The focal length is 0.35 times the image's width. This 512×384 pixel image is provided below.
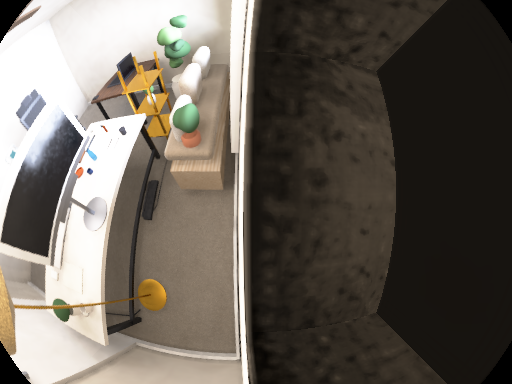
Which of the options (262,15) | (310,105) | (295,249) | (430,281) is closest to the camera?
(430,281)

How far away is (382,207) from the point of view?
6.3 centimetres

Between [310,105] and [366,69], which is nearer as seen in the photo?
[366,69]

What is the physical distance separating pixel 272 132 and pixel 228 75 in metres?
2.735

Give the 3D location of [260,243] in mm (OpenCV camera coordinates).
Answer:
(12, 143, 480)

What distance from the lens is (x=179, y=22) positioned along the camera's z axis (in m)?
1.495

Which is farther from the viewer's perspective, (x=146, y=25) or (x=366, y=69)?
(x=146, y=25)

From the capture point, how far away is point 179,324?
53.88 inches

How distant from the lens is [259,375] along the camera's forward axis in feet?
1.314

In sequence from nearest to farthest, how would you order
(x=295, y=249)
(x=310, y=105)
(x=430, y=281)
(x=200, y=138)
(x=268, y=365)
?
(x=430, y=281) → (x=310, y=105) → (x=295, y=249) → (x=268, y=365) → (x=200, y=138)

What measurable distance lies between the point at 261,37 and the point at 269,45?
0.914 feet

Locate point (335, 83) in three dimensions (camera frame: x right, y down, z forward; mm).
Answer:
(53, -72, 95)

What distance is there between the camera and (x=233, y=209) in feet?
6.449

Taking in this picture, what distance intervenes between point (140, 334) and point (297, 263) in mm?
2260

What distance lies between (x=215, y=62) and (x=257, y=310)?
11.398 ft

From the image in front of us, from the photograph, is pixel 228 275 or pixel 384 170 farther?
pixel 228 275

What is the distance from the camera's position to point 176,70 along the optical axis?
2575mm

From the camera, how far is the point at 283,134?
240 mm

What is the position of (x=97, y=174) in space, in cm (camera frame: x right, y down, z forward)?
(-146.7, -16.2, 118.6)

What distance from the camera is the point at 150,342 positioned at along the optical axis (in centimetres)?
120.5

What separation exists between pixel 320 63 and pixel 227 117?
2328 mm

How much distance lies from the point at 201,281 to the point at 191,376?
3.227 ft

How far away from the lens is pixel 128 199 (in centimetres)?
187.0
